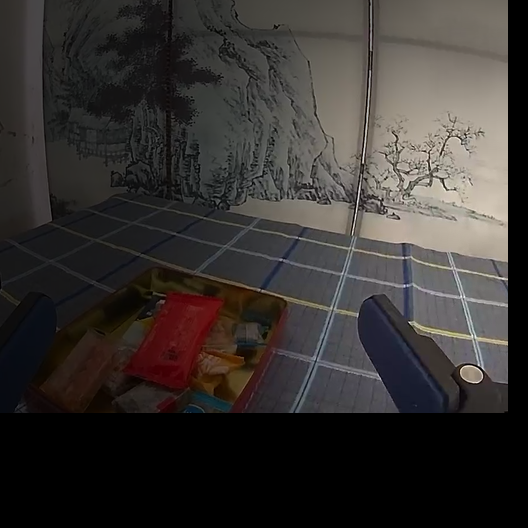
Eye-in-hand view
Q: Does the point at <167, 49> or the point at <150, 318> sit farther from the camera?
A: The point at <167, 49>.
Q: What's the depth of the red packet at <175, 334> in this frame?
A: 0.315 meters.
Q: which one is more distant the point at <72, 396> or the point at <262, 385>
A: The point at <262, 385>.
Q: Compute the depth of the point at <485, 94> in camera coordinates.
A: 0.657 meters.
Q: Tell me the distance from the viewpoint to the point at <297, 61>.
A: 0.784 meters.
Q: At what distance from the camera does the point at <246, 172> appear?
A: 0.895 meters.
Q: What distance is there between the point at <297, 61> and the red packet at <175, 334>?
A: 0.676 meters.
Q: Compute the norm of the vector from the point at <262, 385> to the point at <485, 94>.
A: 0.740 meters.
